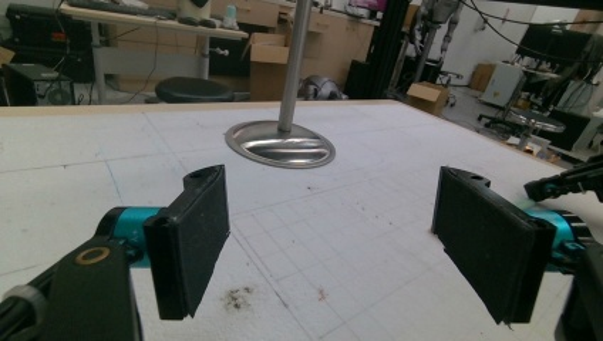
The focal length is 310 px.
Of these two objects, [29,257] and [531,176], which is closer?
[29,257]

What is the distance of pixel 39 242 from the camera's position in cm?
20.7

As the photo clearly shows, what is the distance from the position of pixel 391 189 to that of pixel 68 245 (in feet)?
1.01

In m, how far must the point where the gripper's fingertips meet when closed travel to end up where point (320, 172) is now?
0.26

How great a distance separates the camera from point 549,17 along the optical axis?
3.51 metres

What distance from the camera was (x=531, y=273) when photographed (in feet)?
0.22

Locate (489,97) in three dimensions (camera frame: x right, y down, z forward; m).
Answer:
(2.388, -0.926, 3.890)

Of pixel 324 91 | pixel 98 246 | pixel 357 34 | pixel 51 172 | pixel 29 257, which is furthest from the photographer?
pixel 357 34

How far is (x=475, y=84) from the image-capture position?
15.599 feet

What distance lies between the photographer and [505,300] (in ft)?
0.23

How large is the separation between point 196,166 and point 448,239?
0.28 meters

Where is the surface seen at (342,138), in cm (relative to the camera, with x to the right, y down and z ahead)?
(6.3, -5.0, 48.5)

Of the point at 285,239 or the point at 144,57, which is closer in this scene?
the point at 285,239

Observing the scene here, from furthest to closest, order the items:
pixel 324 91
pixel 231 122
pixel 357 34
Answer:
1. pixel 357 34
2. pixel 324 91
3. pixel 231 122

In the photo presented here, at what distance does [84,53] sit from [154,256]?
100.91 inches

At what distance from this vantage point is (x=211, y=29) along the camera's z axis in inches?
60.64

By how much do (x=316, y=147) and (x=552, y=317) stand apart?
0.29 meters

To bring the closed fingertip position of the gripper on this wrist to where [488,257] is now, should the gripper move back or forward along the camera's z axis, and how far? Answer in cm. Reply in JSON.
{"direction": "back", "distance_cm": 3.7}

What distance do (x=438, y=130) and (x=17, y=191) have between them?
2.125 feet

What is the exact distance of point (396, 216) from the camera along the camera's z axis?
0.31 metres

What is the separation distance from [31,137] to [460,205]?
1.338 ft

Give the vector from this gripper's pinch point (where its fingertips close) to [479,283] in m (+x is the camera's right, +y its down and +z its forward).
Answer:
(0.037, 0.022, -0.034)

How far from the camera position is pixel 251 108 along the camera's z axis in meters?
0.53

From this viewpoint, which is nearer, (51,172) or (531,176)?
(51,172)

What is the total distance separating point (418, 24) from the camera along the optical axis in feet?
11.19

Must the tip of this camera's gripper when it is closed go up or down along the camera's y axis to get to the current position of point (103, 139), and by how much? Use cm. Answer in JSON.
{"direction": "up", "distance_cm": 4.2}

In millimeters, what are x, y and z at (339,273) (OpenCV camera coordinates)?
(28, 77, 231)
